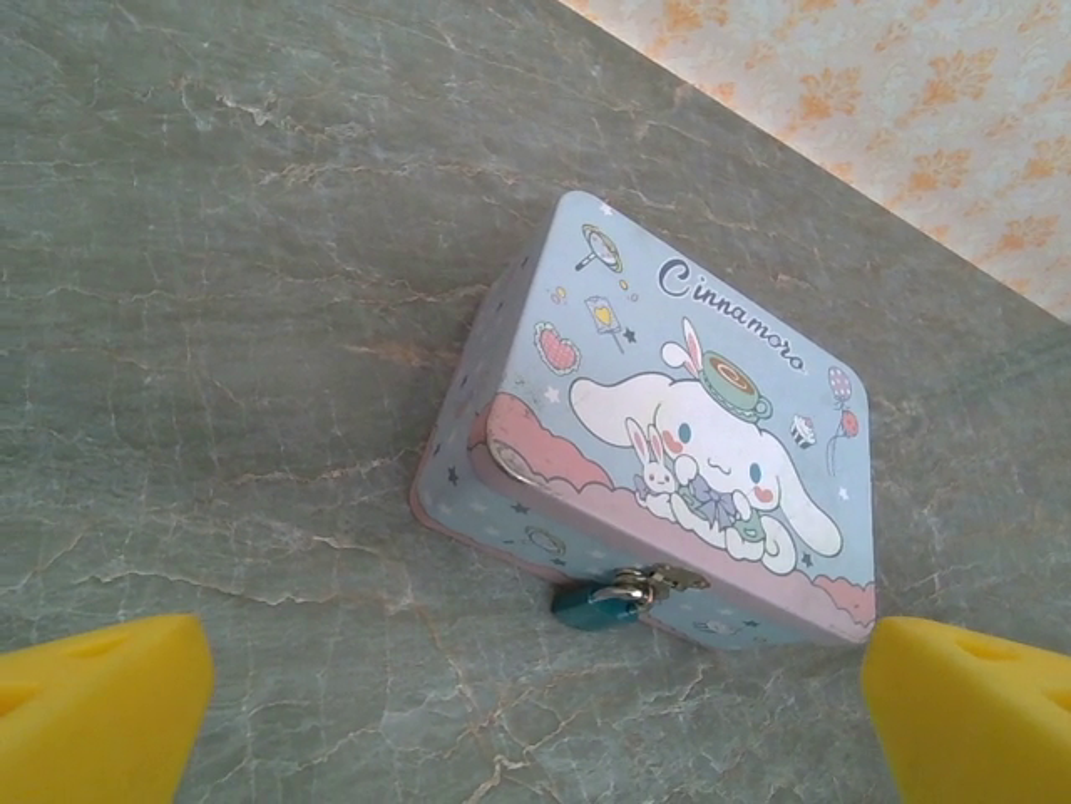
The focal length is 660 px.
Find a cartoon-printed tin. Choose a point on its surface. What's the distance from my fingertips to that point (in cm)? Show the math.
Where the fingertips would meet: pixel (535, 647), depth ≈ 9.4 cm
Cartoon-printed tin: pixel (645, 443), depth ≈ 22.6 cm
Ahead = object depth − fingertip depth = 22.6 − 9.4 = 13.2 cm
Right of the fingertips ≈ 3.9 cm
Down from the fingertips ≈ -2.1 cm
Total distance = √(ahead² + right² + down²) = √(13.2² + 3.9² + (-2.1)²) = 13.9 cm
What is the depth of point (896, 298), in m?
0.528
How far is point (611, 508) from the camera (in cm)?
20.8
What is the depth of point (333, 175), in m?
0.297
